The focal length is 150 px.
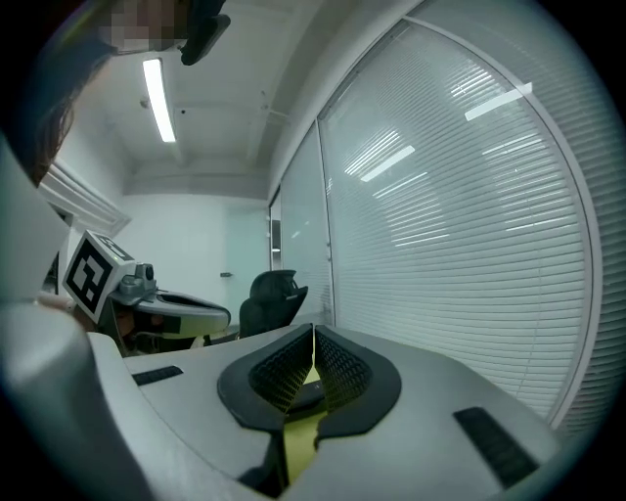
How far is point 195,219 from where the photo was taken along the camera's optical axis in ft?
7.178

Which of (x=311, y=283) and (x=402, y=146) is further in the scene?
(x=311, y=283)

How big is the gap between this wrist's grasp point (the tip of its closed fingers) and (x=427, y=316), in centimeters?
53.2

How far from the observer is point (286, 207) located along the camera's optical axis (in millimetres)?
1739

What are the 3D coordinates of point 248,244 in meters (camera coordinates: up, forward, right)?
(0.106, 2.554, -1.195)

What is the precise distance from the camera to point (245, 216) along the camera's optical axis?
2578mm

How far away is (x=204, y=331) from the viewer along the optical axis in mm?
132

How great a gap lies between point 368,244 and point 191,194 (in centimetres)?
311.8

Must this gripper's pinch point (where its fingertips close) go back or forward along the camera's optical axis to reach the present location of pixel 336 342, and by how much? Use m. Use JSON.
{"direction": "back", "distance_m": 0.030}

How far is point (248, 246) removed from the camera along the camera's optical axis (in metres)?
2.551

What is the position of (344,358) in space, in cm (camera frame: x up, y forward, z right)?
(-5.8, 6.7, 1.6)

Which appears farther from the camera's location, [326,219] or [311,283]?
[311,283]

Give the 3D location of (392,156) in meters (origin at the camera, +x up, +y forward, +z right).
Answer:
(0.403, 0.528, 0.334)

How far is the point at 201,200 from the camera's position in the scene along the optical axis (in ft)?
7.411

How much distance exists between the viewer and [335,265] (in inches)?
35.44

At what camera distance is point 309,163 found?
121.8cm

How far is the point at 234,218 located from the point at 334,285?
2384 millimetres

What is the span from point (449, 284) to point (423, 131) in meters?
0.554

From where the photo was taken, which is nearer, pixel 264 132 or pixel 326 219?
pixel 326 219

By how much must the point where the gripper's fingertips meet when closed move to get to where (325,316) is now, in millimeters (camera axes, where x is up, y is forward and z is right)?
(-411, 870, 81)

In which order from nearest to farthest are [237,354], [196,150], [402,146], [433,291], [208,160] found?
1. [237,354]
2. [433,291]
3. [402,146]
4. [196,150]
5. [208,160]

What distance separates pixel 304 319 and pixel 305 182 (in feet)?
4.088

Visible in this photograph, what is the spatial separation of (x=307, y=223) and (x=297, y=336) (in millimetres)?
1176

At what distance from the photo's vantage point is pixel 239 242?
2483 millimetres

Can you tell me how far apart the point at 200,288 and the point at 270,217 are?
1.811 metres

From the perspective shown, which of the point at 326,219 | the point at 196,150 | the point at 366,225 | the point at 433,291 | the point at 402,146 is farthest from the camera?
the point at 196,150

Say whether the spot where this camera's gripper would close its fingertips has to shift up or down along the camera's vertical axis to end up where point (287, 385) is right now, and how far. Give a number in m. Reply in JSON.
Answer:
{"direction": "down", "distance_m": 0.025}
